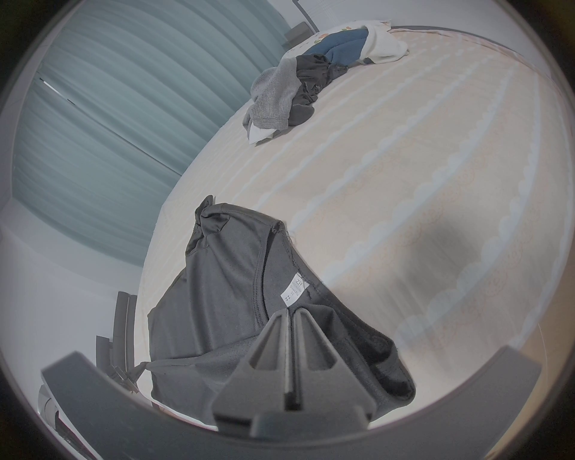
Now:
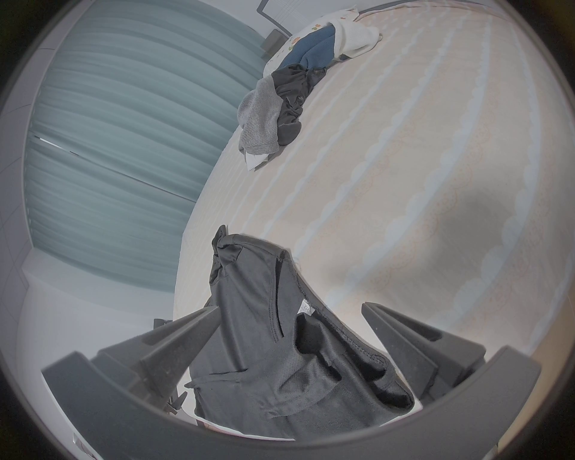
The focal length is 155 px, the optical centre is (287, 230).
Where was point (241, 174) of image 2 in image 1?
[239, 149]
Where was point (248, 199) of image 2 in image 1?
[243, 172]
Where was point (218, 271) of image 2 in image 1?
[197, 242]
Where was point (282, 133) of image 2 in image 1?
[294, 113]
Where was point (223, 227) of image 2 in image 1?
[210, 197]
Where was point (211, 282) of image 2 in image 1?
[187, 253]
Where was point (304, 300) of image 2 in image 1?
[296, 274]
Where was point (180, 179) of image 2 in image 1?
[171, 148]
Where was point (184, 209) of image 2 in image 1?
[169, 181]
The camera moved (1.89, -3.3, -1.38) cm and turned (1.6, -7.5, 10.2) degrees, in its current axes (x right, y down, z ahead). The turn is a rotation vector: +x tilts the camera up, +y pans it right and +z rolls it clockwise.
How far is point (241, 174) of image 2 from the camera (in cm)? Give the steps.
Same point in image 1: (239, 149)
Lens distortion: too large to triangulate
Depth ~ 47.3 cm
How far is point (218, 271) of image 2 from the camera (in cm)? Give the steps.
Same point in image 1: (197, 242)
Lens distortion: too large to triangulate
Depth ~ 34.6 cm
